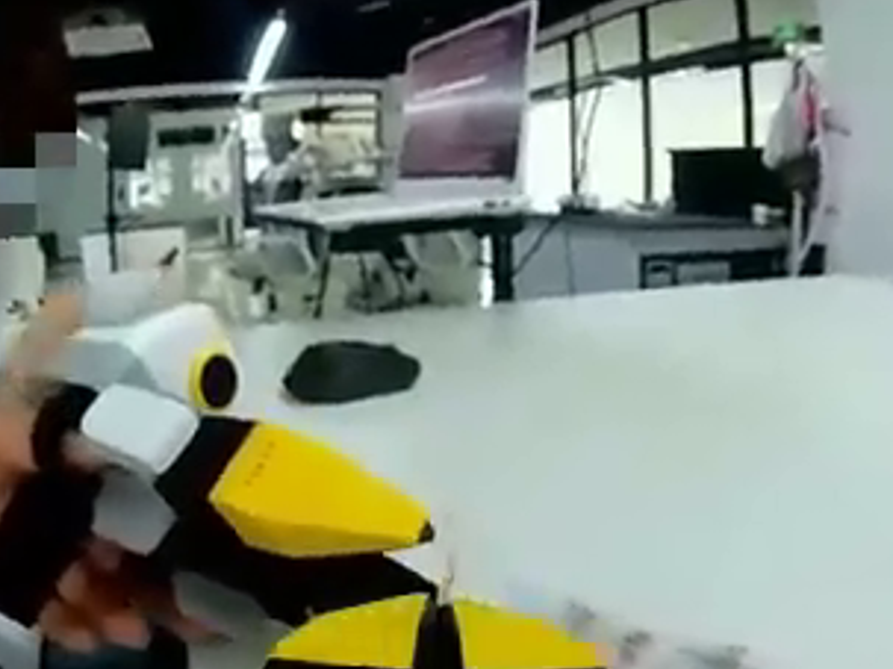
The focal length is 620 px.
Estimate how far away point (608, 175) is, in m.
4.671
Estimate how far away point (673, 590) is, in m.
0.208
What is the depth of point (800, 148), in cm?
223.8
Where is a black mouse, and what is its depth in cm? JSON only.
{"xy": [340, 369], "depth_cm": 43.8}
